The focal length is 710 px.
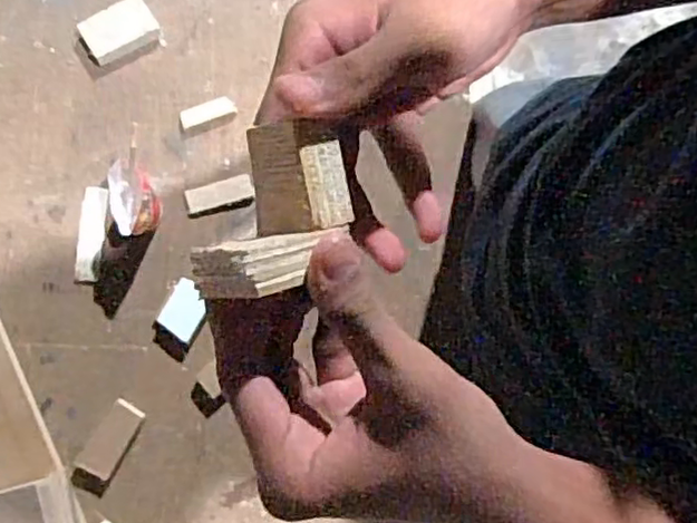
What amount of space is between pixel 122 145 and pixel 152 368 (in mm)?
215

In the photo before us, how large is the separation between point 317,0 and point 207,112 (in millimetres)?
424

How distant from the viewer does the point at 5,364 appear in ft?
2.037

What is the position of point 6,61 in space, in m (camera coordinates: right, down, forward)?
(-0.337, -0.197, 0.667)

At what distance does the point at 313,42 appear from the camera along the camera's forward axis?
273mm

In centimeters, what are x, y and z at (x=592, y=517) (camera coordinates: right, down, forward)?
(9.0, 9.6, 27.9)

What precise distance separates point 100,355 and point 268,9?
37.0cm

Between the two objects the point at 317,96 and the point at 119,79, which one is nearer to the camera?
the point at 317,96

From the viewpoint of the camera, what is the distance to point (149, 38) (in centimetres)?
67.1

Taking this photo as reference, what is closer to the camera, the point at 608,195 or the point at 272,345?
the point at 272,345

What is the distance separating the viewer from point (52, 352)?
2.073 ft

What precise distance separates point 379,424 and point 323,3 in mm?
158

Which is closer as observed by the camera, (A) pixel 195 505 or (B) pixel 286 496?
(B) pixel 286 496

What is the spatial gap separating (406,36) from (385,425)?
0.460 ft

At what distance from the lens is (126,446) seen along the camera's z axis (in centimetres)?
62.7

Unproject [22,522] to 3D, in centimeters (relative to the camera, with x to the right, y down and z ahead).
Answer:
(-27.5, 22.1, 57.3)

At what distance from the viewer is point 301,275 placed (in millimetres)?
250

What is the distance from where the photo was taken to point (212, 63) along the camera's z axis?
2.246ft

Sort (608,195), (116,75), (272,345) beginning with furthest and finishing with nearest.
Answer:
(116,75), (608,195), (272,345)

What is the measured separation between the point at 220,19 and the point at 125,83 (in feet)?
0.368

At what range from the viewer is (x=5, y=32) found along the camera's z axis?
0.669m

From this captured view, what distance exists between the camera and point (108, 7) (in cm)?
67.1

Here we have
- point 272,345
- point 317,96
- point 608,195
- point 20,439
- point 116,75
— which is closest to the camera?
point 317,96
